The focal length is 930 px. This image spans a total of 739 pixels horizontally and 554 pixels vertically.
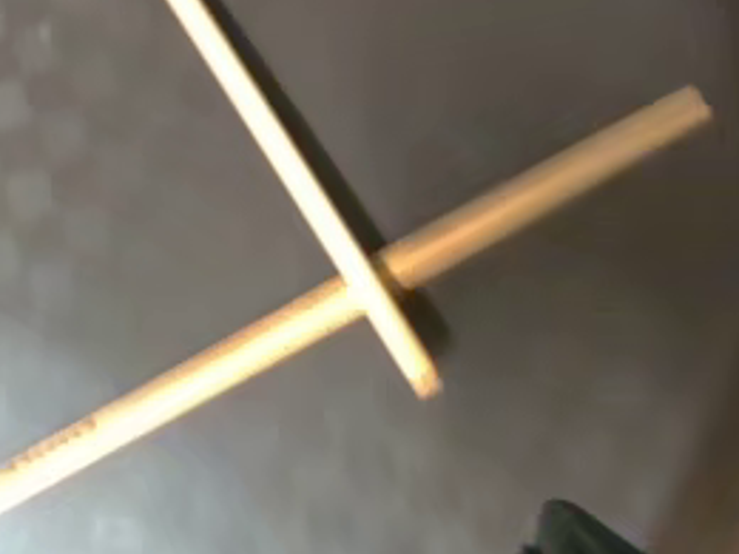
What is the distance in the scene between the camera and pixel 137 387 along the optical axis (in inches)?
8.80

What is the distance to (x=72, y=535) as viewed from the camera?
0.219 m

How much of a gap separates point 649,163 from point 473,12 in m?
0.058

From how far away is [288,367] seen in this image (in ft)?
0.746

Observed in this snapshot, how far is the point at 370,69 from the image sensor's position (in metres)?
0.237

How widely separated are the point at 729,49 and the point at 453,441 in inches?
4.71

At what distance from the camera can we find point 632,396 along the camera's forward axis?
0.234 metres

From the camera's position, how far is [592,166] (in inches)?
9.39

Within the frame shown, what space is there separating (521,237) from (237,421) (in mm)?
83

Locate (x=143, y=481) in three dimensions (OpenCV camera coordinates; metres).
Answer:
(-0.056, 0.050, 0.222)

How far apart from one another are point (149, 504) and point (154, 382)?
0.030 meters

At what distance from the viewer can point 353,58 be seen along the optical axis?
237 mm

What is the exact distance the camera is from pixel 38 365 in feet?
0.729

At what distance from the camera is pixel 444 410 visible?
0.229m

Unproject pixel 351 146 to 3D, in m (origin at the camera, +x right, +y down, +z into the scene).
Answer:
(-0.005, -0.033, 0.234)

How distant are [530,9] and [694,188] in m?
0.060

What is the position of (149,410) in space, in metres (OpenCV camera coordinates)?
(-0.055, 0.033, 0.223)

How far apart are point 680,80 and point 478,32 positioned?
0.051 meters
